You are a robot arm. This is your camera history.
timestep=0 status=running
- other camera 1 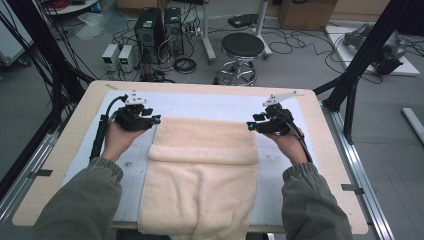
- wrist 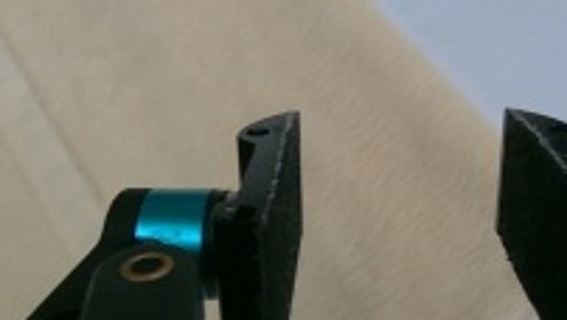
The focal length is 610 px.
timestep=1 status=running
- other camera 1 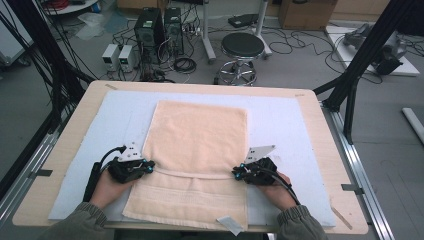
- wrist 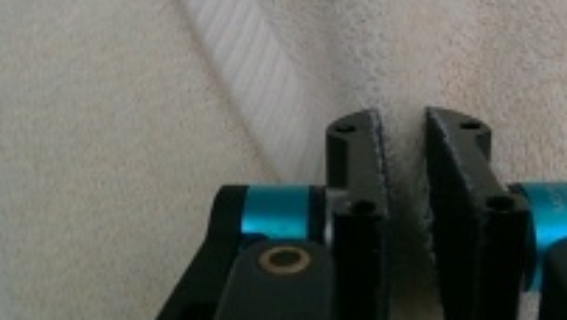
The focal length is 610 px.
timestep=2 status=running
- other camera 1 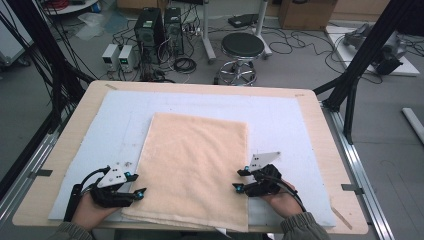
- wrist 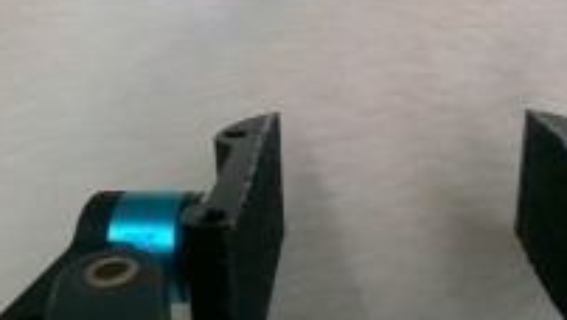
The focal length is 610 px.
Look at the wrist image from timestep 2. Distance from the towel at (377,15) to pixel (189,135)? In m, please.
0.054
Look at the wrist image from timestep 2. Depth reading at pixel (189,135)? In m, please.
0.140
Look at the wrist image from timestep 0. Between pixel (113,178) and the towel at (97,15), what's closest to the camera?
pixel (113,178)
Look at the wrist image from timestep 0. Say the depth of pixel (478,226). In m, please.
0.204
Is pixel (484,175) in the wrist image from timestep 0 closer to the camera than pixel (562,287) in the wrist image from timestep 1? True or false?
false
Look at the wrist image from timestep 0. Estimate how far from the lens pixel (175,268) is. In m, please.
0.069
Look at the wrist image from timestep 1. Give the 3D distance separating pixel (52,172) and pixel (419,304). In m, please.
0.078
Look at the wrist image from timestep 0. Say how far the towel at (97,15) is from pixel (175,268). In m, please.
0.216
